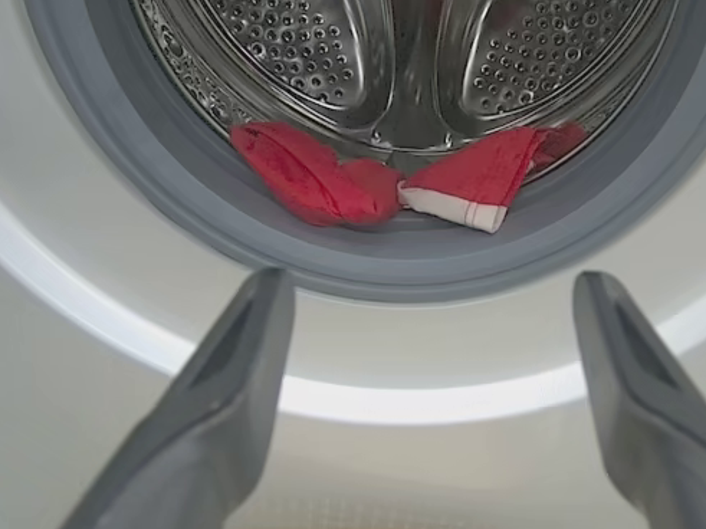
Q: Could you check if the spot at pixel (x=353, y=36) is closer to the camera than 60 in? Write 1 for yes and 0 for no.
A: 1
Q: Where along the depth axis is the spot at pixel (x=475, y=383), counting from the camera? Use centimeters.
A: 40 cm.
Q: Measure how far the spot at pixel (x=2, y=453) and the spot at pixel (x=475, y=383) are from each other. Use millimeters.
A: 294 mm.
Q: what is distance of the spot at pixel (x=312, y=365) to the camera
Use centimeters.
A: 42 cm.
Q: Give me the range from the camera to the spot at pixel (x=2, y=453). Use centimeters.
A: 46 cm.
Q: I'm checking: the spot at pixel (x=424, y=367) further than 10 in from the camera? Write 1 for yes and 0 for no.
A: 1
